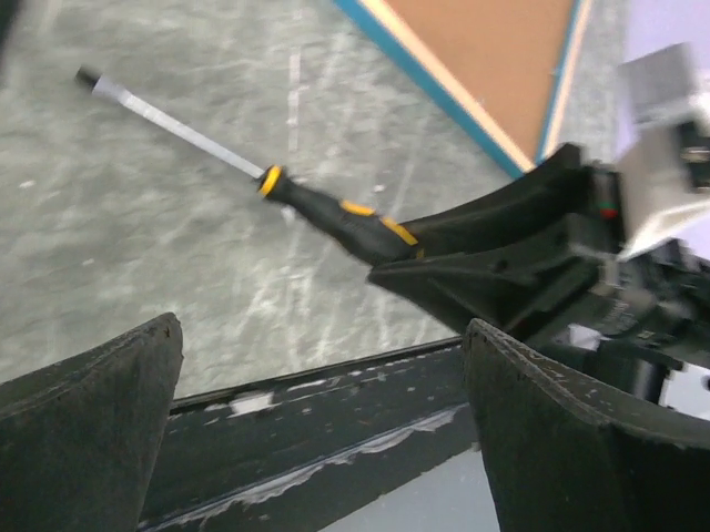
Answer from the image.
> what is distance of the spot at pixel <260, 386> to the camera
Approx. 31.4 cm
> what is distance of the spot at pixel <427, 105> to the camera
Approx. 40.5 cm
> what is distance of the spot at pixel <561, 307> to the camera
Approx. 23.7 cm
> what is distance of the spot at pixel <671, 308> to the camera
Approx. 23.2 cm
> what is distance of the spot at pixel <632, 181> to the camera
Approx. 21.3 cm
